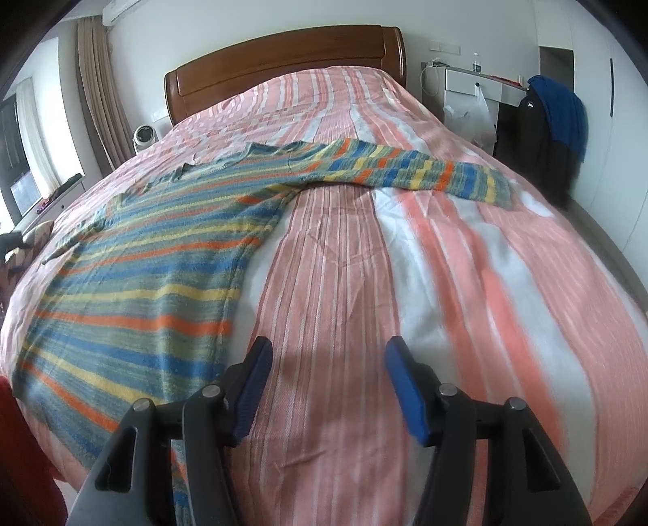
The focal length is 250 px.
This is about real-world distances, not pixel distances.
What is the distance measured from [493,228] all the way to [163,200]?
0.441 m

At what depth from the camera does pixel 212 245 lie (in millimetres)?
195

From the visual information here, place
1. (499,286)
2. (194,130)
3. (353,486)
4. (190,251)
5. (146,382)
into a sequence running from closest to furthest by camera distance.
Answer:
(353,486), (146,382), (499,286), (190,251), (194,130)

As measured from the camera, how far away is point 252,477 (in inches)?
3.29

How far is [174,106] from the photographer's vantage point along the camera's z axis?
4.437 ft

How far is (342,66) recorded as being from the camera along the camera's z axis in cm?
114.6

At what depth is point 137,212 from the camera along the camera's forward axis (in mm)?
309

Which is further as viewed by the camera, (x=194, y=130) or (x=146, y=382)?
(x=194, y=130)

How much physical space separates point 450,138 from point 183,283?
1.667ft

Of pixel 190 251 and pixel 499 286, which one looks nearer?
pixel 499 286

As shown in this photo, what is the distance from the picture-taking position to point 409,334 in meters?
0.132

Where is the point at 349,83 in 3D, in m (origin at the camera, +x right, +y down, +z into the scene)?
(0.117, -1.103, 1.086)

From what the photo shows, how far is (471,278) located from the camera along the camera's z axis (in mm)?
154

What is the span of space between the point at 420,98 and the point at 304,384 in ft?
6.762

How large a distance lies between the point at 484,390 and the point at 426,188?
21.5 cm

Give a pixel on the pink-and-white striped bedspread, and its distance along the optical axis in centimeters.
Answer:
(466,258), 16.7 centimeters

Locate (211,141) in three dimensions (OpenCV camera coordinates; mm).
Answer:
(-374, -439, 645)

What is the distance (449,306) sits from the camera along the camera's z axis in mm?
142
